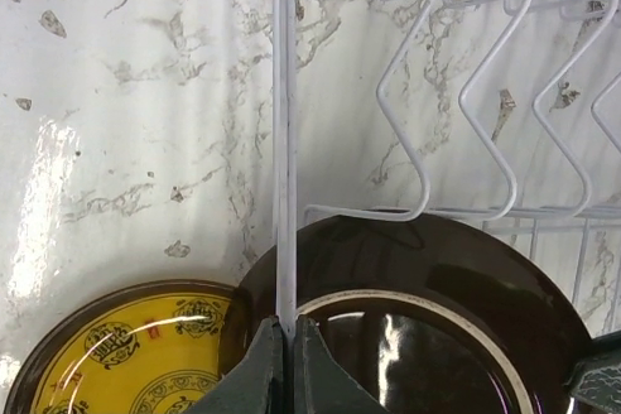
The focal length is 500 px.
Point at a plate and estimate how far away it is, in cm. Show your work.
Pixel: (135, 354)
Edges: (33, 351), (219, 347)
Span in pixels = sqrt((219 - 33)^2 + (351 - 347)^2) = 186 px
True span ≈ 8.0 cm
Depth = focal length * true span / span in pixels = 500 * 8.0 / 186 = 21.5 cm
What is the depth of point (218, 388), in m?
0.09
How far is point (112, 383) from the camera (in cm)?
22.1
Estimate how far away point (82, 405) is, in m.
0.22
